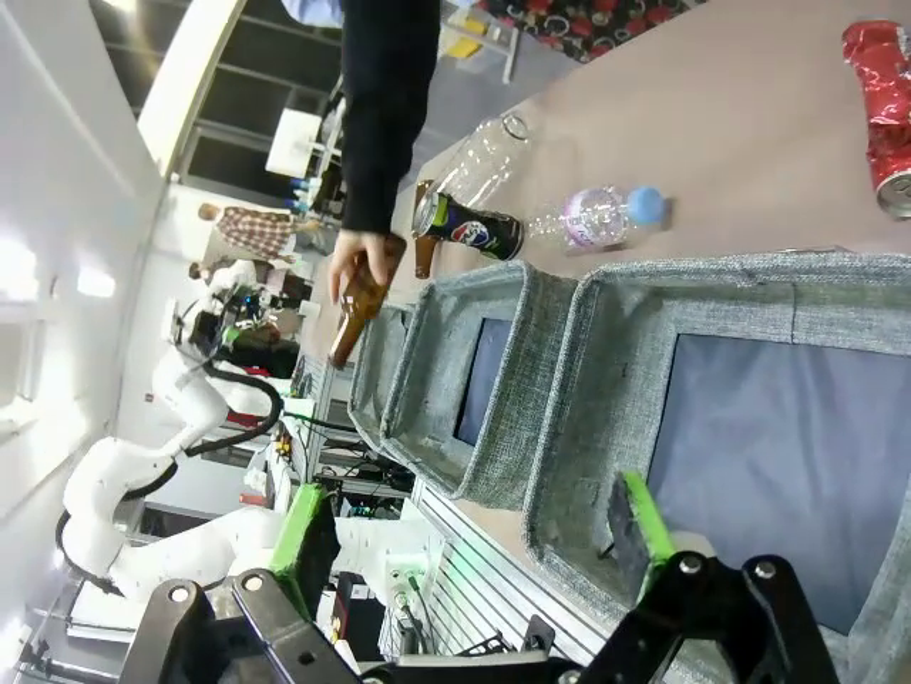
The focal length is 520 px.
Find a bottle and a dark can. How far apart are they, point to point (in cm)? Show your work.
Bottle: pixel (599, 217), depth ≈ 43.4 cm
Dark can: pixel (494, 234), depth ≈ 63.9 cm
Difference in the image plane ≈ 8.4 cm
Depth difference = 63.9 − 43.4 = 20.5 cm
Total distance = √(difference in the image plane² + depth difference²) = √(8.4² + 20.5²) = 22.2 cm
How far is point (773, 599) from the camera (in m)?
0.08
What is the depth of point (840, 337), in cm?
24.5
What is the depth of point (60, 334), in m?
2.98
